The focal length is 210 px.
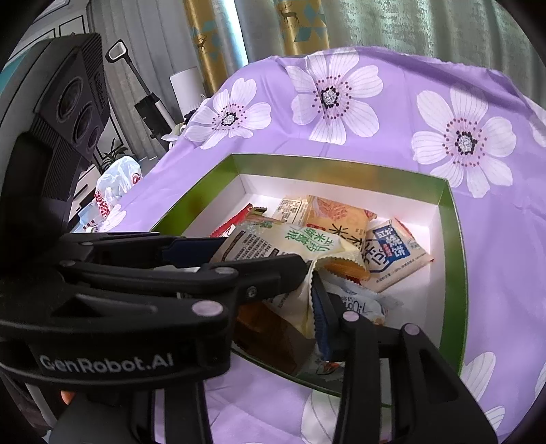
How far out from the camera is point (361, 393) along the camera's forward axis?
3.7 centimetres

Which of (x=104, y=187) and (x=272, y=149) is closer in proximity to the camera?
(x=272, y=149)

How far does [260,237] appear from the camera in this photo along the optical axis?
0.390ft

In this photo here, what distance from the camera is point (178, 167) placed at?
42.7 centimetres

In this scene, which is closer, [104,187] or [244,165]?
[244,165]

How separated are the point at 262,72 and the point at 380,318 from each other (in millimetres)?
559

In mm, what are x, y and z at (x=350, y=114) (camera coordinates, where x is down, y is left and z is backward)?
(-223, -159, -370)

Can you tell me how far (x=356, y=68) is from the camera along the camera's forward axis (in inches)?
12.53

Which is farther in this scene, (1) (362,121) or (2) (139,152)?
(2) (139,152)

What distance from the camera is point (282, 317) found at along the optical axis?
0.323 ft

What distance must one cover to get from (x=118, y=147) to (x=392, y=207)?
246.7 centimetres

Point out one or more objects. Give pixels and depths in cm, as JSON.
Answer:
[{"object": "white plastic bag", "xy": [116, 184], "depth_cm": 61.4}, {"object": "pale yellow-and-green snack packet", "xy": [290, 243], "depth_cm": 11.6}, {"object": "vacuum cleaner", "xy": [147, 99], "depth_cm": 91.3}, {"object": "box", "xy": [454, 219], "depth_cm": 12.4}]

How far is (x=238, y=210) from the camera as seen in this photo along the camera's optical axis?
0.288m

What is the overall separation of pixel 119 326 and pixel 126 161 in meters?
0.822

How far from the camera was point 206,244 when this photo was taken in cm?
12.5

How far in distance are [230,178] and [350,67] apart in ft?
1.124

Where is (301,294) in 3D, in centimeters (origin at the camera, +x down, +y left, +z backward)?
(3.5, -1.3, -9.8)

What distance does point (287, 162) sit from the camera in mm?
237
